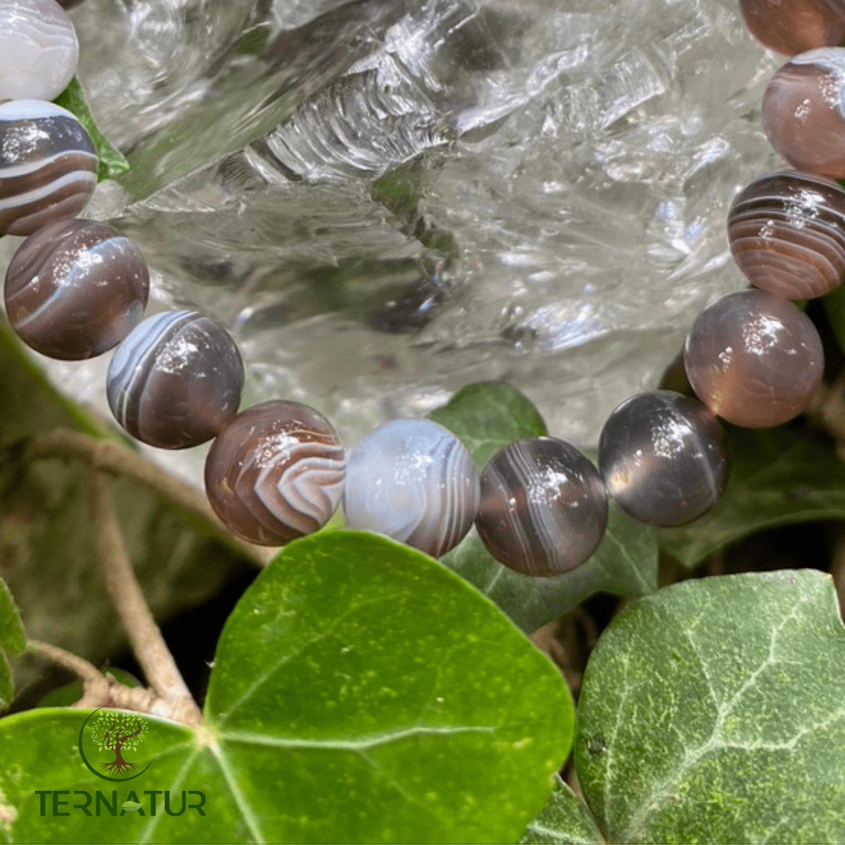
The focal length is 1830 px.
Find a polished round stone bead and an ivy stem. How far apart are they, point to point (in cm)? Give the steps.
Polished round stone bead: pixel (75, 290), depth ≈ 10.0 cm
Ivy stem: pixel (137, 606), depth ≈ 10.8 cm
Offset across the image ≈ 1.8 cm
Depth offset = 10.8 - 10.0 = 0.8 cm
Total distance = √(offset across the image² + depth offset²) = √(1.8² + 0.8²) = 2.0 cm
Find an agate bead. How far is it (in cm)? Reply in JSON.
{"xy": [276, 473], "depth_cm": 10.0}
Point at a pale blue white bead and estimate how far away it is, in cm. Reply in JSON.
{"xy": [412, 486], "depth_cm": 10.1}
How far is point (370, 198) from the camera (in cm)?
10.9
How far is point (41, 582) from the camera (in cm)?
12.2
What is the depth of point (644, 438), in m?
0.10
